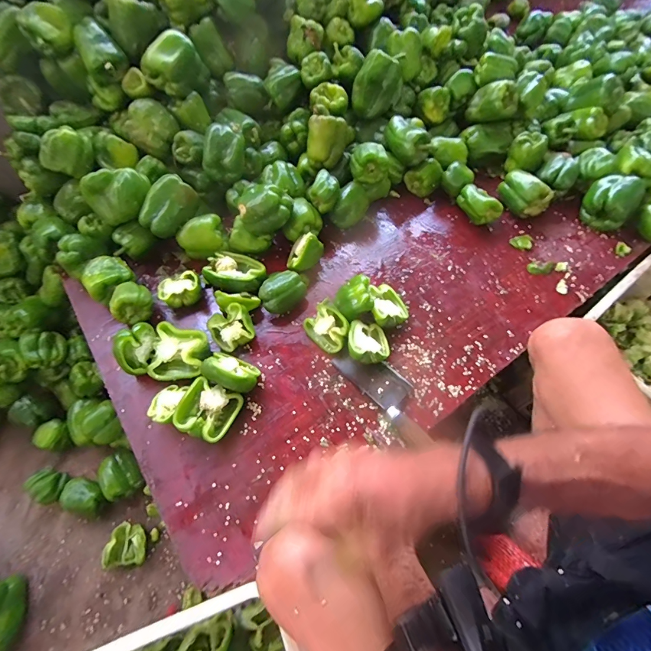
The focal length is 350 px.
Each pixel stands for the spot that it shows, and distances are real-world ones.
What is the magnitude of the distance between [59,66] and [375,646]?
1084 millimetres

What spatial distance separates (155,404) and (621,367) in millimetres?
667

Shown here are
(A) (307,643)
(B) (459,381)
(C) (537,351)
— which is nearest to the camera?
(A) (307,643)

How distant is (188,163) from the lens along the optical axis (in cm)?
74.2

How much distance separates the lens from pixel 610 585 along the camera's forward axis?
376mm

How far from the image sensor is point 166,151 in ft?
2.404

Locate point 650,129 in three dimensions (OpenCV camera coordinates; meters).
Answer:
(0.775, -0.468, 0.837)

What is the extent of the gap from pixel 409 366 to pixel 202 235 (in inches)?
18.28

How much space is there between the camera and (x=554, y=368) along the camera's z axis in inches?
19.91

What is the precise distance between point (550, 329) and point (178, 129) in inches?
30.95

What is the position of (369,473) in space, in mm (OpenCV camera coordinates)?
(34, 114, 271)

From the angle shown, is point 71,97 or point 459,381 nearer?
point 459,381

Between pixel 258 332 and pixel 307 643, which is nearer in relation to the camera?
pixel 307 643

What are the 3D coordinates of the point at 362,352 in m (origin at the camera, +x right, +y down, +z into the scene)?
(0.060, 0.044, 0.571)

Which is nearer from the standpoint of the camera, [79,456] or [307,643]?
[307,643]

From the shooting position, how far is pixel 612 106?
2.699 feet

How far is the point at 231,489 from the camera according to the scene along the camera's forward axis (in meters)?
0.500

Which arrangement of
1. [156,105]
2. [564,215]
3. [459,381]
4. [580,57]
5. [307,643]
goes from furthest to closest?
[580,57], [564,215], [156,105], [459,381], [307,643]

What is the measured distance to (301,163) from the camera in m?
0.790

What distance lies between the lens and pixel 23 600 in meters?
0.746

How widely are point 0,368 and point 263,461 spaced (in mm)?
694

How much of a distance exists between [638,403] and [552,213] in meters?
0.502

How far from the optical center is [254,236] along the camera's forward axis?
0.701 meters
